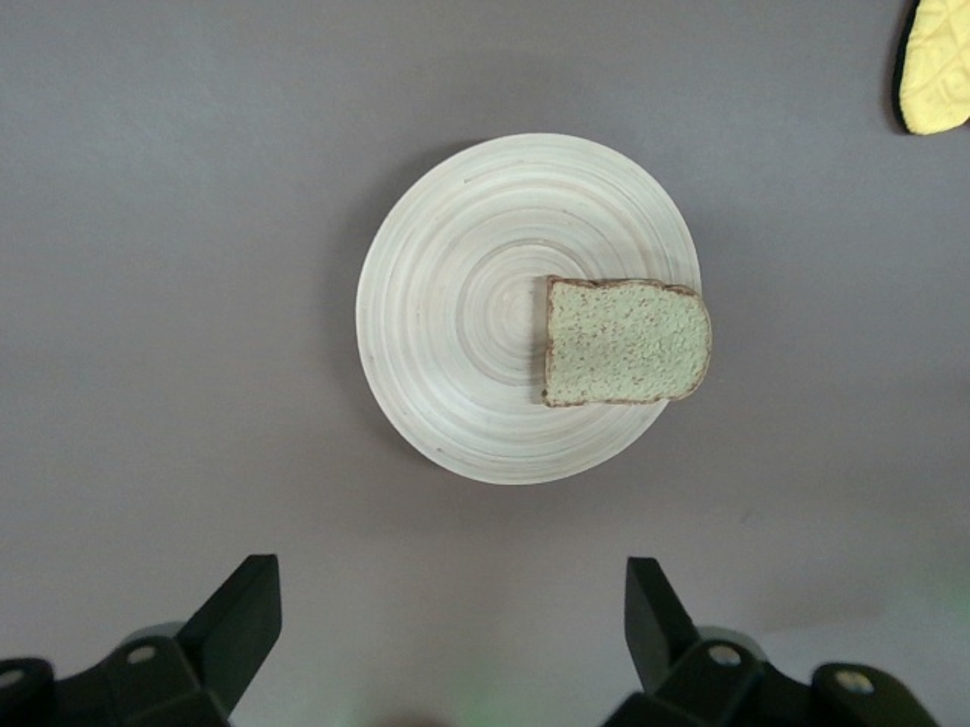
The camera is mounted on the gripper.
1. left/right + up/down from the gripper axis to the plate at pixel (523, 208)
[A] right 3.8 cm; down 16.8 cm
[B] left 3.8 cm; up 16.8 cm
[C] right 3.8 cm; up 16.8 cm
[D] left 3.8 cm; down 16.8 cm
[C] right 3.8 cm; up 16.8 cm
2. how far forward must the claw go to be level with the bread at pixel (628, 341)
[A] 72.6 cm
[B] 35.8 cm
[B] 35.8 cm
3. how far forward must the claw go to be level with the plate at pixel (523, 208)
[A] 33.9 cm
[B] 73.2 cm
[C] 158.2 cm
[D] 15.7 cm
[A] 33.9 cm
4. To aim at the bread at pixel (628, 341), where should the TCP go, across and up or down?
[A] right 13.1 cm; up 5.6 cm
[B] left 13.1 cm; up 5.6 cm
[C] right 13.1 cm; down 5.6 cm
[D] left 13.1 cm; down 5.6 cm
[A] right 13.1 cm; up 5.6 cm
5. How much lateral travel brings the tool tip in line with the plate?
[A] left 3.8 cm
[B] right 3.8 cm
[B] right 3.8 cm
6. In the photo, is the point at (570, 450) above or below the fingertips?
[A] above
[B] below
[A] above
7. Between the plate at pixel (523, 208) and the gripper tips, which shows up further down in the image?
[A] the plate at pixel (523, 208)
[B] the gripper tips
[B] the gripper tips
